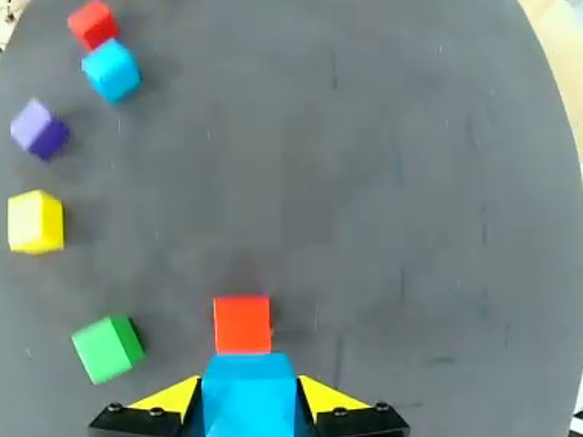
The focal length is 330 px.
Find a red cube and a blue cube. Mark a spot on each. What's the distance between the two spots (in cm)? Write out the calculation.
Red cube: pixel (242, 325), depth ≈ 17.5 cm
Blue cube: pixel (251, 405), depth ≈ 10.3 cm
Difference across the image ≈ 1.6 cm
Depth difference = 17.5 - 10.3 = 7.2 cm
Straight-line distance = sqrt(difference across the image^2 + depth difference^2) = sqrt(1.6^2 + 7.2^2) = 7.4 cm
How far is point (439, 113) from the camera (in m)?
0.224
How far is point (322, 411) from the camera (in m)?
0.086
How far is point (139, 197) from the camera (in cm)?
20.5
